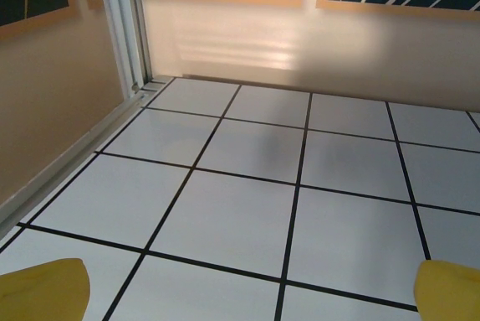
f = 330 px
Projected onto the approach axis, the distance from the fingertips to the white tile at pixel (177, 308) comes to 7 cm.
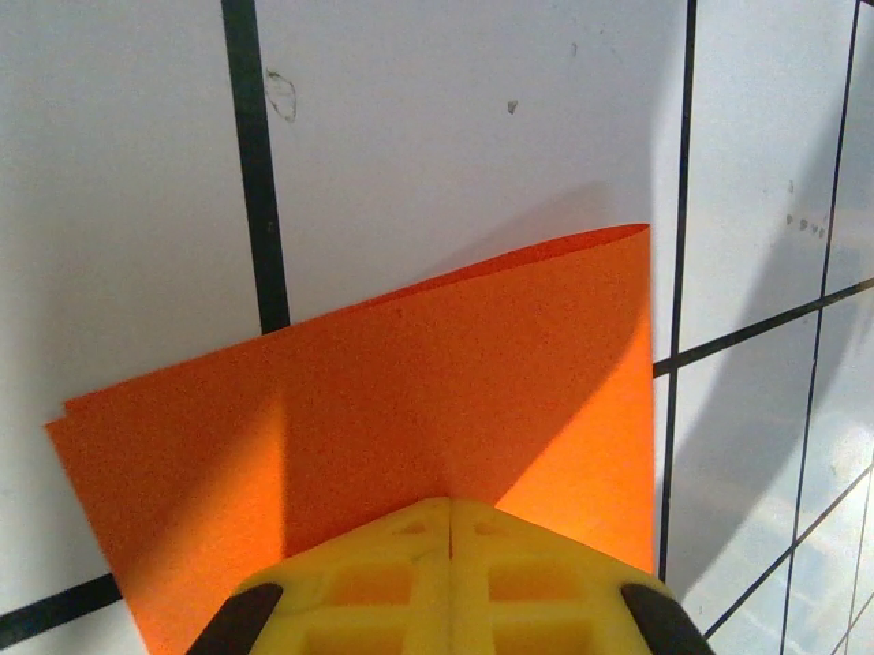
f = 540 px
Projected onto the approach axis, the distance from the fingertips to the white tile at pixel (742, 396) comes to 7 cm.
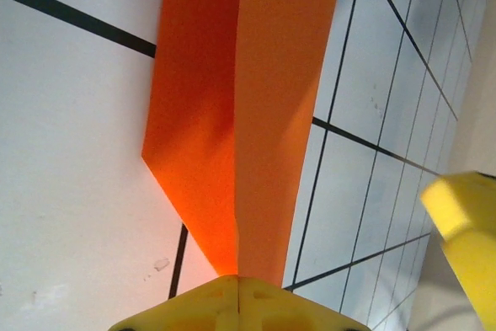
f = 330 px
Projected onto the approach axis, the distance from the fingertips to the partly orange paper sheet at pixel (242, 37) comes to 6 cm.
